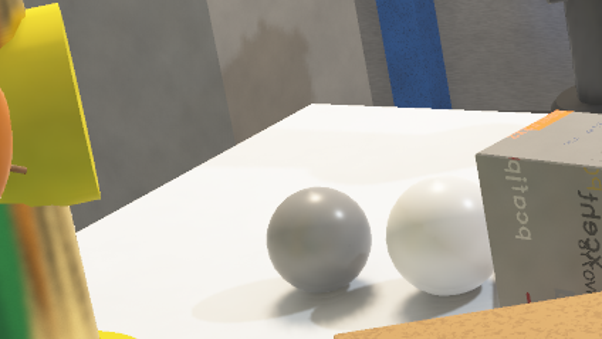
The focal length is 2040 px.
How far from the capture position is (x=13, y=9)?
975 millimetres

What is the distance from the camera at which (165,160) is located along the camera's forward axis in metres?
2.149

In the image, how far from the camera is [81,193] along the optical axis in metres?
0.988

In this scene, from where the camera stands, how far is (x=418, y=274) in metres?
1.118

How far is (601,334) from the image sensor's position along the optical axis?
0.855 meters

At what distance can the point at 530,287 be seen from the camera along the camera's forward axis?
99.0cm

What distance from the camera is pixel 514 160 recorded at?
0.968 metres

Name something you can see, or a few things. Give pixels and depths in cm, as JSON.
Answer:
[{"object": "box", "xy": [601, 221], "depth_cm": 94.3}, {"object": "ball", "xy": [318, 240], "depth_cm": 114.8}]
